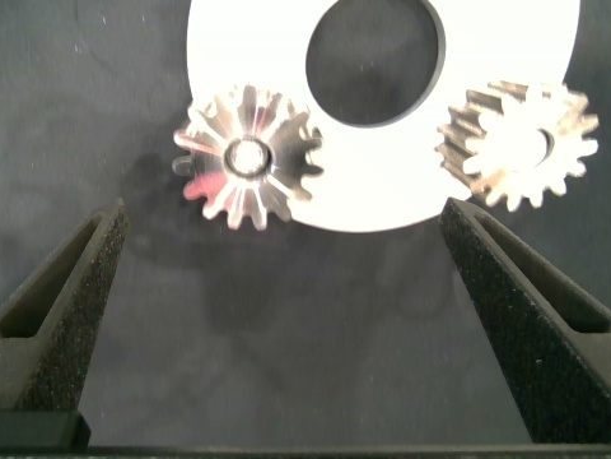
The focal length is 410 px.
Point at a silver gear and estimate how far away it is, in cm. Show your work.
Pixel: (516, 145)
Edge pixels: (513, 211), (521, 85)
Apparent size = √((521 − 513)² + (211 − 85)²) = 126 px
True size ≈ 4.2 cm
Depth = focal length × true size ÷ apparent size = 410 × 4.2 ÷ 126 = 13.7 cm
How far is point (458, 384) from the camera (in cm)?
22.7
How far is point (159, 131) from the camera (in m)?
0.174
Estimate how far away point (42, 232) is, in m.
0.198
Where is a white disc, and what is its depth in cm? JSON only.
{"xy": [383, 189], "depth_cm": 17.3}
